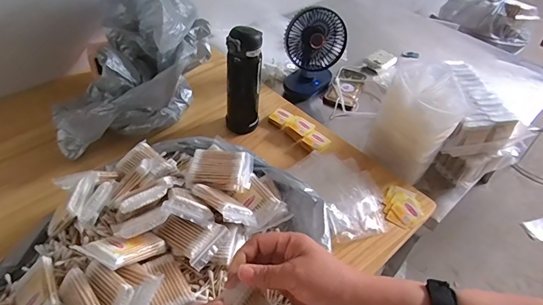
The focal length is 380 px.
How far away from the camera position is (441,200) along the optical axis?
78.6cm

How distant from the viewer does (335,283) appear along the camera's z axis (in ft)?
1.17

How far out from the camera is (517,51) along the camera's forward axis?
188.4 centimetres

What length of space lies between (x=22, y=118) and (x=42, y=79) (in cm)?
12.9

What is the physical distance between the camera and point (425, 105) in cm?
60.5

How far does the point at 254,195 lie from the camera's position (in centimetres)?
52.8

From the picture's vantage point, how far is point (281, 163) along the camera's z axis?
0.73 m

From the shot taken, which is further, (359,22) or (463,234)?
(359,22)

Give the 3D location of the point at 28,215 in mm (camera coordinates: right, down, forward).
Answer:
(-402, 104, 626)

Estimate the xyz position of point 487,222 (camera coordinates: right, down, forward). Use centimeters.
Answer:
(73.9, 24.1, 129.6)

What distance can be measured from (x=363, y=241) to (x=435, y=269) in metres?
0.69

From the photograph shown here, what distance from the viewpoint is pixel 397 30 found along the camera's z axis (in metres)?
1.45

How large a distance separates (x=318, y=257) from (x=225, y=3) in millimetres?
1392

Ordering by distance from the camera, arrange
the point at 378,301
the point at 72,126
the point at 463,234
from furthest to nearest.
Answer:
the point at 463,234
the point at 72,126
the point at 378,301

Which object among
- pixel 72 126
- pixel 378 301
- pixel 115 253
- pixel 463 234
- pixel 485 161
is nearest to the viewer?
pixel 378 301

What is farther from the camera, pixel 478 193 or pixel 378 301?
pixel 478 193

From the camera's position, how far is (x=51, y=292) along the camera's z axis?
400 mm

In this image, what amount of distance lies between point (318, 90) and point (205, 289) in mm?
666

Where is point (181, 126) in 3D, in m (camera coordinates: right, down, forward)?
(-0.186, -0.053, 0.787)

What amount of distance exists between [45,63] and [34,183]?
29.3cm

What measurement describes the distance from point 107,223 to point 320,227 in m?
0.28

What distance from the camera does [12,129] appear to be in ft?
2.33

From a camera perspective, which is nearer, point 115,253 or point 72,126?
point 115,253
